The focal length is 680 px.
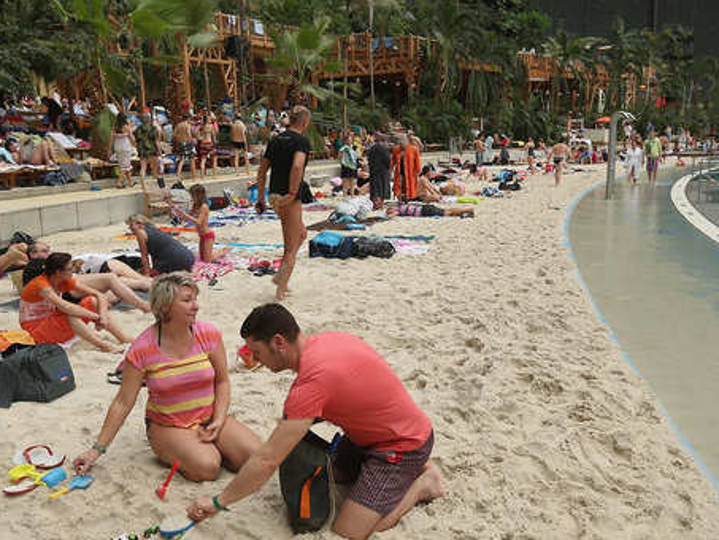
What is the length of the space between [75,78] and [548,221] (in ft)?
58.3

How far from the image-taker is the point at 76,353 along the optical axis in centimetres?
558

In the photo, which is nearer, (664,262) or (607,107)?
(664,262)

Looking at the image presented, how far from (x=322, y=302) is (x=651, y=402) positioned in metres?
3.54

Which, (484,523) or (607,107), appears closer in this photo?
(484,523)

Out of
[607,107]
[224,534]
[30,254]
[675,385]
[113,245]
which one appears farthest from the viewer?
[607,107]

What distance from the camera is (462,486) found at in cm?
341

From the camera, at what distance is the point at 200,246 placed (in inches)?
355

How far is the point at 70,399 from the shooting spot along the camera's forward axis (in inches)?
182

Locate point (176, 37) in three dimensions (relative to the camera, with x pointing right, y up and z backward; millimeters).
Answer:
(-4979, 6349, -19477)

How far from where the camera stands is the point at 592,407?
422 centimetres

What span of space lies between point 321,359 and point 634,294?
17.4ft

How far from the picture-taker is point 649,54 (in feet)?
149

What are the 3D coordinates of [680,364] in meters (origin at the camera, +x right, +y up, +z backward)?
(2.43, -0.72, -4.99)

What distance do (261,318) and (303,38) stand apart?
16.0m

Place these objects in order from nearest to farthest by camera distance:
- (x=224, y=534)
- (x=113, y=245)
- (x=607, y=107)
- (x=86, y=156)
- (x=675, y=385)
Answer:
1. (x=224, y=534)
2. (x=675, y=385)
3. (x=113, y=245)
4. (x=86, y=156)
5. (x=607, y=107)

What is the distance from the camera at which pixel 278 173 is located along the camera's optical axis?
6996 millimetres

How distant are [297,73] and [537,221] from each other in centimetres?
911

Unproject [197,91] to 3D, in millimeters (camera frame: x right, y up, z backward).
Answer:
(-6292, 6938, -27572)

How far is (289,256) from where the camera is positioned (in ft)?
23.4

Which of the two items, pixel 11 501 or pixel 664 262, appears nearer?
pixel 11 501

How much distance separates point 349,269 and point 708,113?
171 feet

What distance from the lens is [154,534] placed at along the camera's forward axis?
3.03 metres
